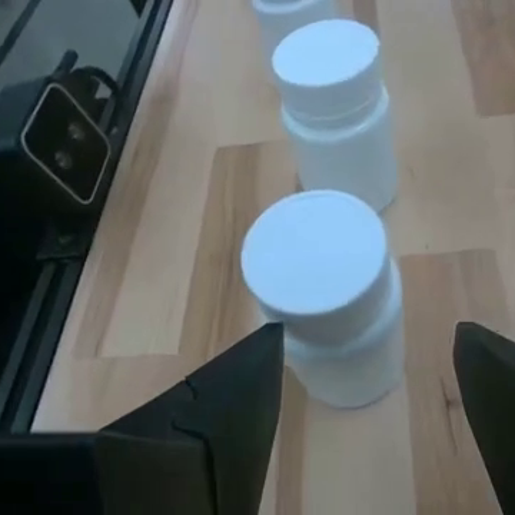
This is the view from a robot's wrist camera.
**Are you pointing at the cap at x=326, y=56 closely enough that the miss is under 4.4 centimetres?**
No.

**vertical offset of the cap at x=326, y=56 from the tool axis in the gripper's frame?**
Up: 6.5 centimetres.

